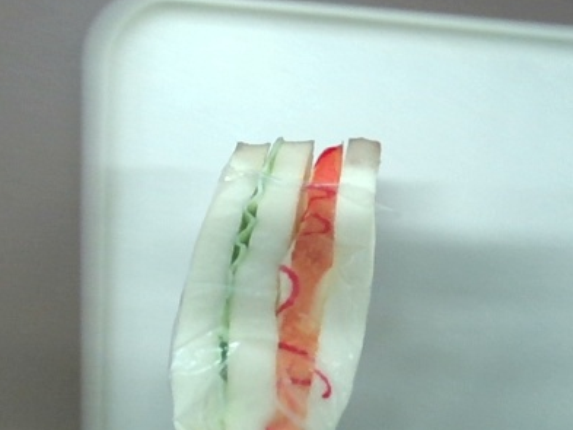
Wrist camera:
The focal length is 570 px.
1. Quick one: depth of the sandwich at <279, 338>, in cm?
13.5 cm.
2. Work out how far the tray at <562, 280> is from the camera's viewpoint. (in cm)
27.3 cm.
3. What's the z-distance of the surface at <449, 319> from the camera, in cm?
28.0 cm.
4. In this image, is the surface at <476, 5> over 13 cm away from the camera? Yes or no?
Yes.
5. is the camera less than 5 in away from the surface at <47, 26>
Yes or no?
No.
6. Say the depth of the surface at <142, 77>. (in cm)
27.6 cm.
